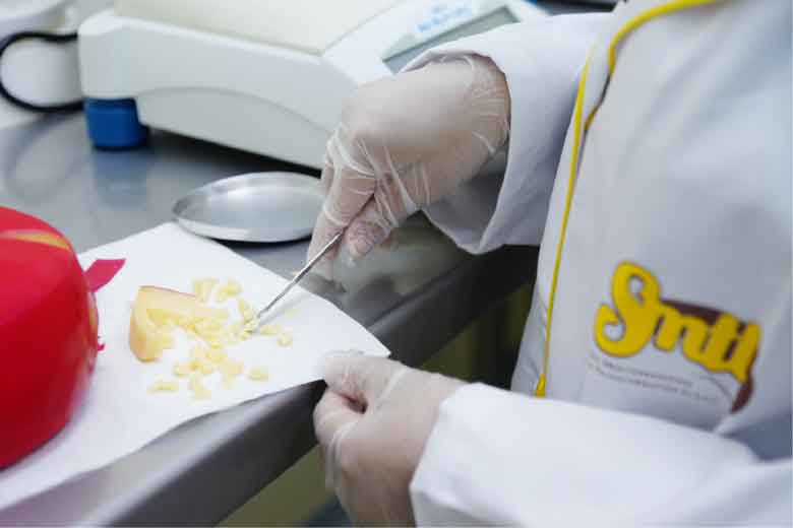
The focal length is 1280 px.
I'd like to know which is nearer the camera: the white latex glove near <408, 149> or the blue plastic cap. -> The white latex glove.
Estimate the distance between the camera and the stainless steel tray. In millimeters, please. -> 852 mm.
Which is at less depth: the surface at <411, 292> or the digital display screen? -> The surface at <411, 292>.
